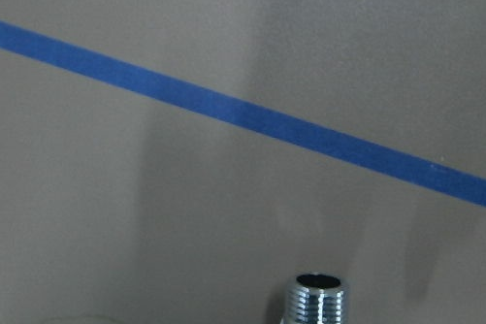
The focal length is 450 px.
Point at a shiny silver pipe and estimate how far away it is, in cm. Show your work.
Pixel: (320, 311)
Edges: (283, 313), (346, 315)
Span in the image = sqrt((346 - 283)^2 + (315 - 313)^2) = 63 px
Physical span ≈ 1.9 cm
Depth = focal length * physical span / span in the image = 450 * 1.9 / 63 = 13.6 cm
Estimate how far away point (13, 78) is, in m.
0.171
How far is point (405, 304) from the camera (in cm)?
17.1
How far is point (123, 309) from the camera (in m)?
0.174
